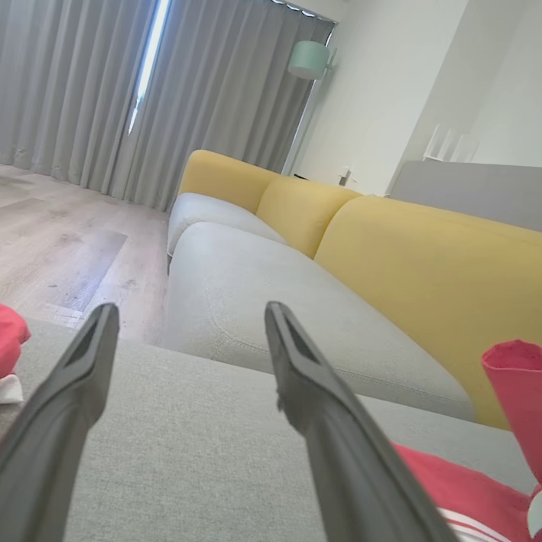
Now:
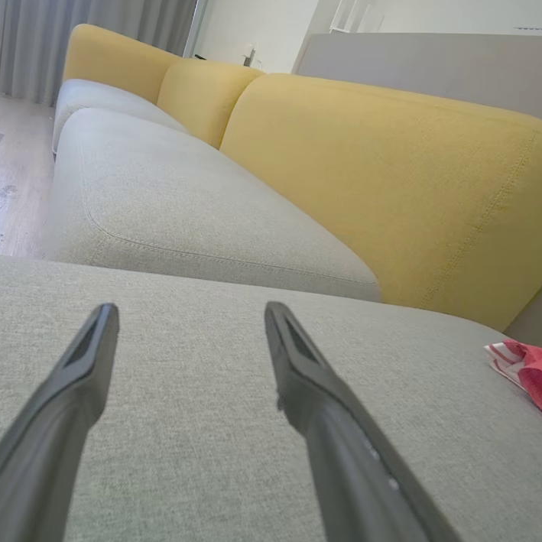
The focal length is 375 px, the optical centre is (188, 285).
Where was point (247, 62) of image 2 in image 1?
[342, 181]
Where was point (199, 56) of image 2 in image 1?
[298, 175]
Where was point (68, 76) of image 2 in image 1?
[183, 190]
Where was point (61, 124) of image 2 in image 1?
[178, 233]
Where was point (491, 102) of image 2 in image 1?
out of view
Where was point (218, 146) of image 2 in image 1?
[313, 256]
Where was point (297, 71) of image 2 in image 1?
[391, 193]
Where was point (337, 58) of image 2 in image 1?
[430, 183]
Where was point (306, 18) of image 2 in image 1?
[399, 148]
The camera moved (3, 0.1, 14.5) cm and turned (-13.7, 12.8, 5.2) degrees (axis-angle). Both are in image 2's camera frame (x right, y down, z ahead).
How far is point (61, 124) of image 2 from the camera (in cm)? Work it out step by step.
Same point in image 1: (178, 233)
Lens distortion: small
Without the rotation = (178, 233) rotated by (13.7, -12.8, -5.2) degrees = (79, 138)
Shift in x = 79 - 61 = 18 px
Pixels from centre = 79 - 188 = -109 px
Depth = (focal length × move right - pixels from centre × move ahead) / shift = (375 × 3 - (-109) × 14.5) / 18 = (1125 - (-1580.5)) / 18 = 2705.5 / 18 = 150.3 cm
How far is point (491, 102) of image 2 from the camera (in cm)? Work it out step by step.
Same point in image 1: out of view, so can't triangulate
Depth ≈ 87.5 cm
